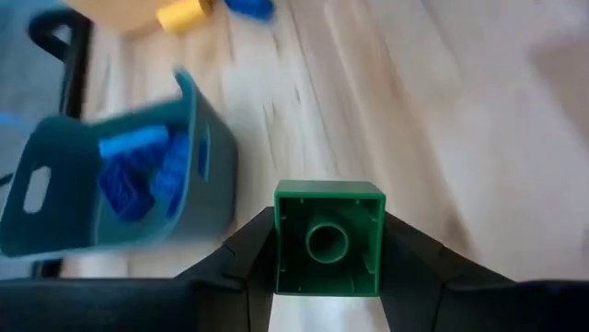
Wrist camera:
sensor-to-green block @ (329, 239) distance: 90 millimeters
closer to camera (point (298, 220) vs point (93, 123)): point (298, 220)
farther from lens, point (264, 139) or point (184, 230): point (264, 139)
estimated depth of point (382, 46): 273 millimeters
point (388, 156) distance to camera: 239 millimeters
depth to point (527, 298): 38 millimeters
distance between the green block @ (329, 239) and point (264, 139): 207 millimeters
